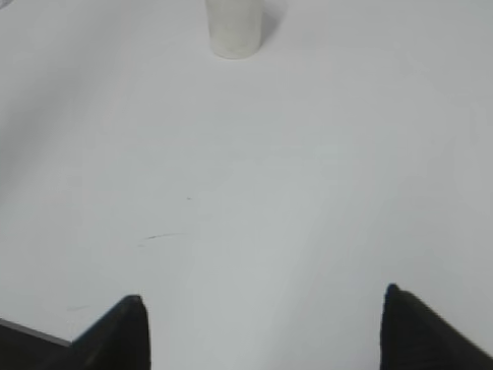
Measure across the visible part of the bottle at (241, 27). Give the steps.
Actual span ≈ 5.1 cm
Edge pixels: (209, 27), (260, 27)
Apparent span = 260 - 209 = 51 px
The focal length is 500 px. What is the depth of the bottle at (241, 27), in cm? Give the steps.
Distance from the camera = focal length * actual span / apparent span = 500 * 5.1 / 51 = 50.0 cm
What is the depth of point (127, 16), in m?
0.555
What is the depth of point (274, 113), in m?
0.476
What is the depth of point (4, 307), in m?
0.353
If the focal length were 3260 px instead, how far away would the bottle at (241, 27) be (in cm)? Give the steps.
Distance from the camera = focal length * actual span / apparent span = 3260 * 5.1 / 51 = 326.0 cm
